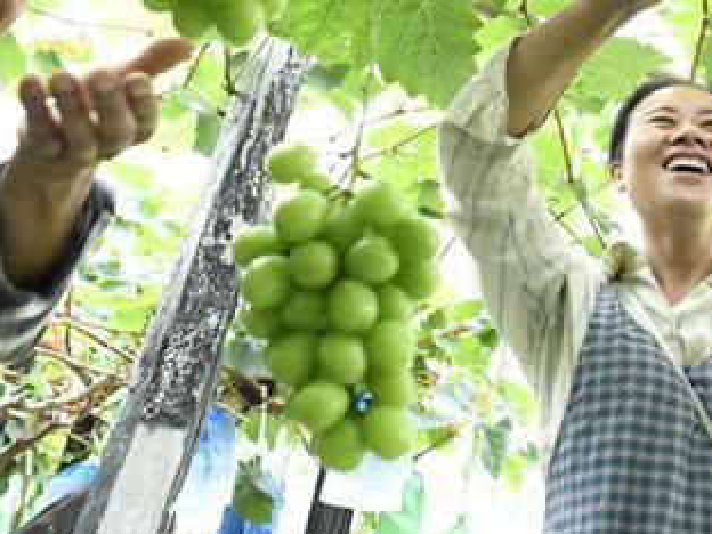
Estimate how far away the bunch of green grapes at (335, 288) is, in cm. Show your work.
Edge pixels: (370, 180), (329, 469)
Real size ≈ 17.1 cm
Size in the image = √((370 - 329)² + (469 - 180)²) = 292 px
Focal length ≈ 1160 px
Distance from the camera = focal length × real size / size in the image = 1160 × 17.1 / 292 = 67.9 cm
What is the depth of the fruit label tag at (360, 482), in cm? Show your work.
Edge pixels: (323, 479), (405, 487)
Real size ≈ 17.3 cm
Size in the image = √((405 - 323)² + (487 - 479)²) = 82 px
Distance from the camera = focal length × real size / size in the image = 1160 × 17.3 / 82 = 244.7 cm
